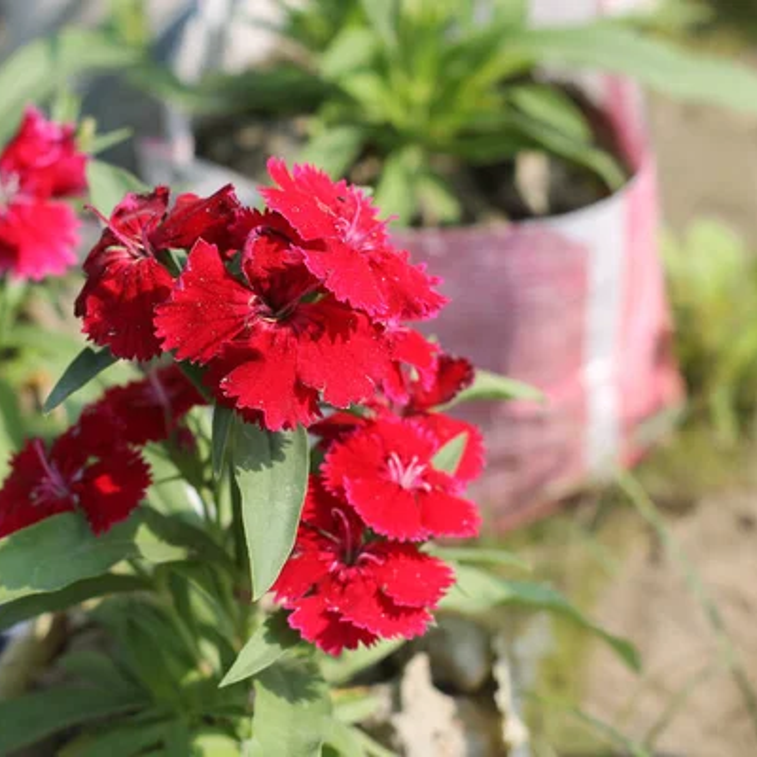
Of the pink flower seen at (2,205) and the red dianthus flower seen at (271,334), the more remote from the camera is the pink flower.
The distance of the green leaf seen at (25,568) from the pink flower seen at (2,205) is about 13.7 centimetres.
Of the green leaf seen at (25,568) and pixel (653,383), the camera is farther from pixel (653,383).
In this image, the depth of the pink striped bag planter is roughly 77.1 centimetres.
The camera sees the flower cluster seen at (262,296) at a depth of 44.3 centimetres.
